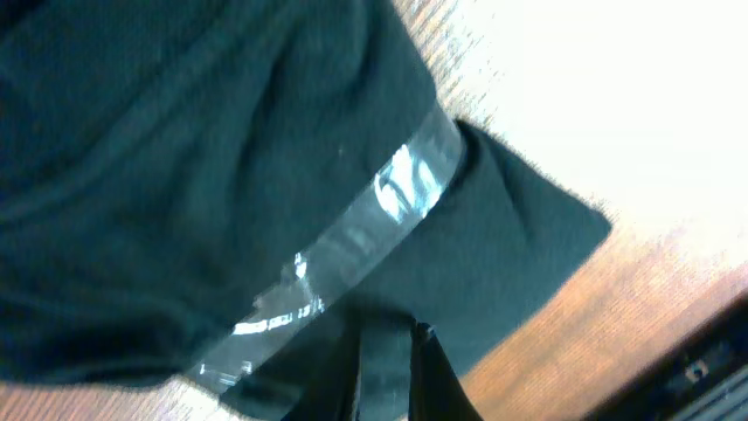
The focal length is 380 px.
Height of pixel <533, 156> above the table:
0 mm
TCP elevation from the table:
36 mm
